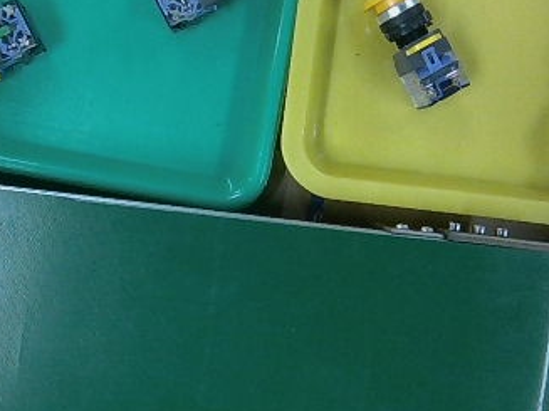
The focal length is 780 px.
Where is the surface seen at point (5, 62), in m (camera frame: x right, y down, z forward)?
(-0.170, -0.090, 0.488)

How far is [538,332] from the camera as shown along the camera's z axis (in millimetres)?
471

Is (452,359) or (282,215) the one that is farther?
(282,215)

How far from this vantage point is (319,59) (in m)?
0.511

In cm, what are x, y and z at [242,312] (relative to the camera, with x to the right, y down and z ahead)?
(-1.9, 6.4, 45.9)

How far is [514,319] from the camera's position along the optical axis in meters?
0.469

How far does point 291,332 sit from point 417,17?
209 mm

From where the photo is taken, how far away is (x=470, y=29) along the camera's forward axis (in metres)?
0.530

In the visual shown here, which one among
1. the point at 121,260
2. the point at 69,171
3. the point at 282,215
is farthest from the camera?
the point at 282,215

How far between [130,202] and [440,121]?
0.711 ft

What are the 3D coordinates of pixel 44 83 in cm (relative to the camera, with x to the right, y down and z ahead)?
(-15.3, -8.2, 51.6)

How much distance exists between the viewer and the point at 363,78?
52.7cm

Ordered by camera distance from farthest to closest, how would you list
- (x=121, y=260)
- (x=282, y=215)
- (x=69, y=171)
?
1. (x=282, y=215)
2. (x=69, y=171)
3. (x=121, y=260)

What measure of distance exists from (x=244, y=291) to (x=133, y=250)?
69mm

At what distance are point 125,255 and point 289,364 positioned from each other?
0.383 ft

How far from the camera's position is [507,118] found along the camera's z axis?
0.535m

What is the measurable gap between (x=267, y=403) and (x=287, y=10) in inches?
9.60

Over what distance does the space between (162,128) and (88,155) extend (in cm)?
5.3

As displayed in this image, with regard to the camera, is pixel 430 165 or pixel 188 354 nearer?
pixel 188 354

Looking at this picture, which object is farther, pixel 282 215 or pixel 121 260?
pixel 282 215

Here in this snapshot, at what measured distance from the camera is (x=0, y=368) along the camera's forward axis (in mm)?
453

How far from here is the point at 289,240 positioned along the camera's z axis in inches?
18.04

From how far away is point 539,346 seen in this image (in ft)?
1.547
